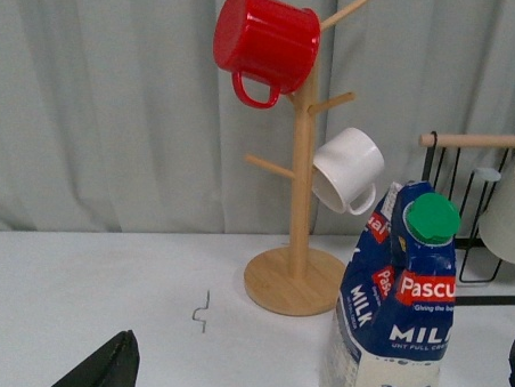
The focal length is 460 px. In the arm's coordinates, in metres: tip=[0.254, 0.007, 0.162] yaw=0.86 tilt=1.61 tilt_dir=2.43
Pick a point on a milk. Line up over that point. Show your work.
Milk: at (394, 348)
Spot straight below the gripper: below the picture
Gap right in the picture ≈ 0.074 m
Gap up in the picture ≈ 0.148 m
Picture right, in the arm's axes = (cos(yaw), sin(yaw)) = (cos(0.86), sin(0.86)) = (0.652, 0.758)
Picture up, in the arm's axes = (-sin(yaw), cos(yaw)) = (-0.758, 0.652)
Move = gap right * picture right + gap up * picture up = 0.074 * (0.652, 0.758) + 0.148 * (-0.758, 0.652) = (-0.064, 0.153) m
Target = tip + move = (0.254, 0.007) + (-0.064, 0.153) = (0.190, 0.160) m
Length of the move = sqrt((-0.064)^2 + 0.153^2) = 0.166 m
Lined up to begin with (within 0.02 m)? 0.166 >= 0.02, so no
